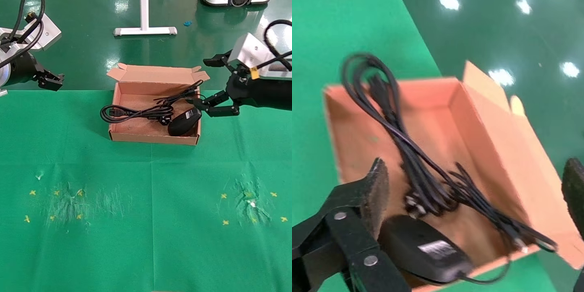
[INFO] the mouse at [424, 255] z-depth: 24 centimeters
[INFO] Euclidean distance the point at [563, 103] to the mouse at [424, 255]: 149 centimeters
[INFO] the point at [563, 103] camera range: 156 centimeters
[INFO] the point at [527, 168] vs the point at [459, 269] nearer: The point at [459, 269]
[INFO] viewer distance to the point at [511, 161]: 39 centimeters
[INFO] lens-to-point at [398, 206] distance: 37 centimeters
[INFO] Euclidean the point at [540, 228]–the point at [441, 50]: 123 centimeters
